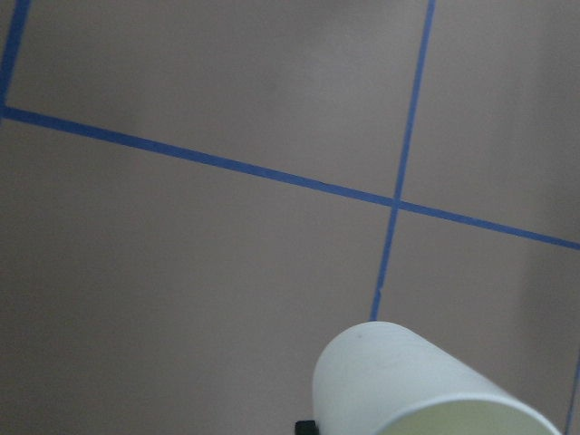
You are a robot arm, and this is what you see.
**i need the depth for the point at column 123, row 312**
38.9 centimeters.

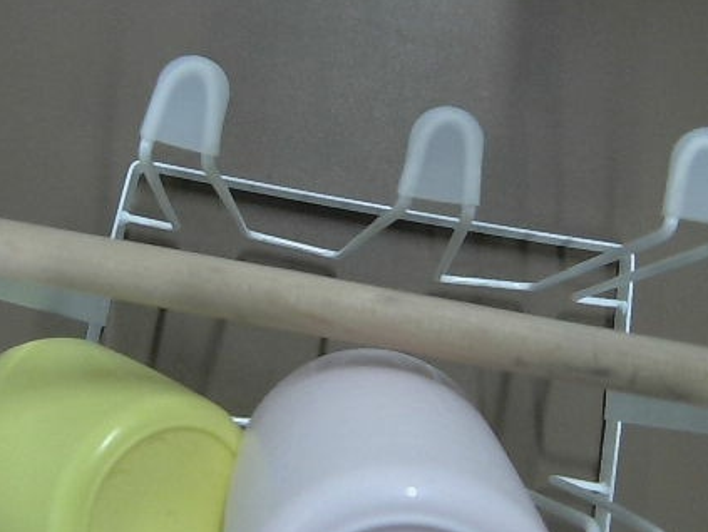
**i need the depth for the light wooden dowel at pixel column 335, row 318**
17.3 centimeters.

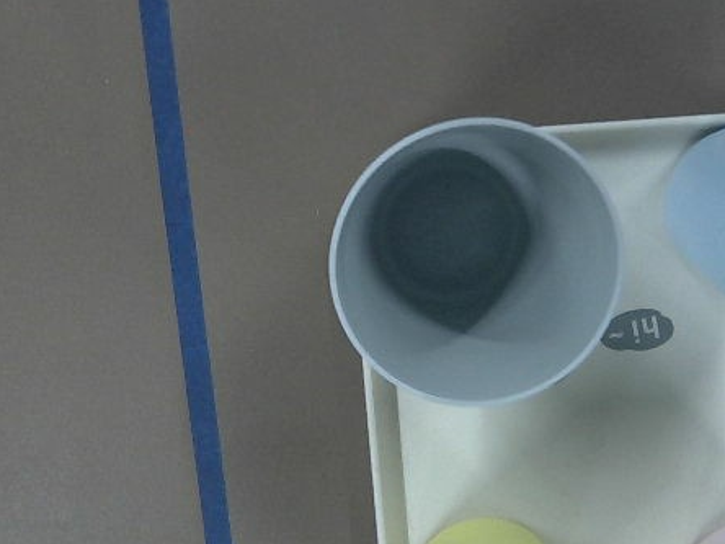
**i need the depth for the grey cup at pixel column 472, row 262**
27.5 centimeters.

